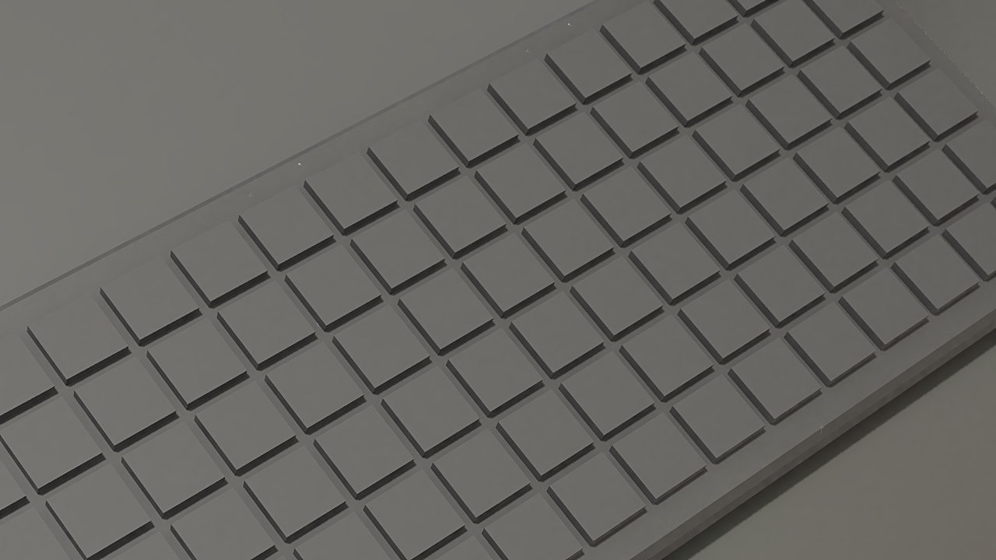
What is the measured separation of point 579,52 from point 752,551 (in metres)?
0.135

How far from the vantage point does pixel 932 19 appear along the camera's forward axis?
1.945 feet

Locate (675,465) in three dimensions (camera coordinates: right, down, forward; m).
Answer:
(0.041, 0.043, 0.483)

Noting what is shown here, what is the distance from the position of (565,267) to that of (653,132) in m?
0.049

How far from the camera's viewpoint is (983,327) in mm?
527

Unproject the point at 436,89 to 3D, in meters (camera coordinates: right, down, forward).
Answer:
(-0.015, -0.048, 0.527)

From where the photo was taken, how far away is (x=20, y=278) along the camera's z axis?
491mm

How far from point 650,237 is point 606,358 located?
0.039 meters

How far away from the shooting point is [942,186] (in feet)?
1.775

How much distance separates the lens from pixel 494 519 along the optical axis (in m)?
0.469

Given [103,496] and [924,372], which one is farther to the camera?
[924,372]

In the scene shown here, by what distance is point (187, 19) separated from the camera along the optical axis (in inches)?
21.22

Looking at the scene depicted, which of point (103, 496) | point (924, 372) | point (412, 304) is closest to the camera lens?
point (103, 496)

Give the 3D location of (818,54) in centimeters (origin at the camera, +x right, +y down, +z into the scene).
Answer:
(8.5, -6.0, 55.9)

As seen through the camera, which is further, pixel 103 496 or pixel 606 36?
pixel 606 36

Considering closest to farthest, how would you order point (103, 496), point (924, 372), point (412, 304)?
point (103, 496), point (412, 304), point (924, 372)

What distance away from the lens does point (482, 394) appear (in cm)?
48.1

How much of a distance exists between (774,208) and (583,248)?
53 millimetres

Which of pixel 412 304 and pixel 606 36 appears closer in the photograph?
pixel 412 304

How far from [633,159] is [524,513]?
0.106 m

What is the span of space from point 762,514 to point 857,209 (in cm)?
8.5

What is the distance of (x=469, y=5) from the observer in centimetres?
56.1

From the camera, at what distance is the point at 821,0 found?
565 millimetres
